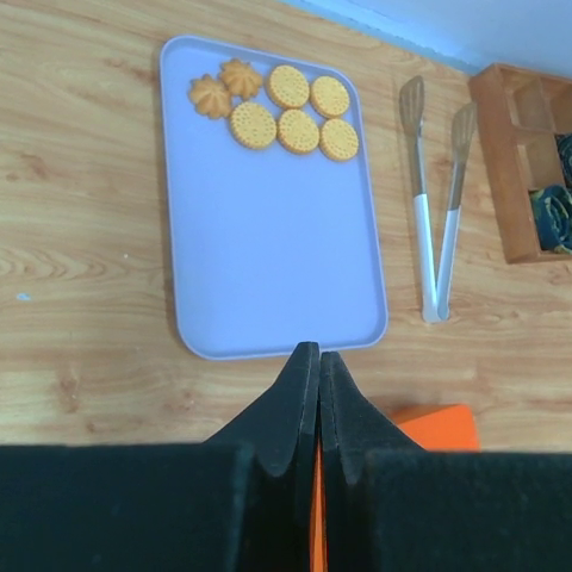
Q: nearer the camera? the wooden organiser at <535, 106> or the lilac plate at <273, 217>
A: The nearer to the camera, of the wooden organiser at <535, 106> and the lilac plate at <273, 217>, is the lilac plate.
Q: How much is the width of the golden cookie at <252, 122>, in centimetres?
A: The real-world width of the golden cookie at <252, 122> is close to 4.6 cm.
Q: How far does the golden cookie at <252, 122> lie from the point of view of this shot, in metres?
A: The depth of the golden cookie at <252, 122> is 0.503 m.
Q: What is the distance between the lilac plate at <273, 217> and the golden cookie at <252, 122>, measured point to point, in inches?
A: The straight-line distance between the lilac plate at <273, 217> and the golden cookie at <252, 122> is 3.8 in.
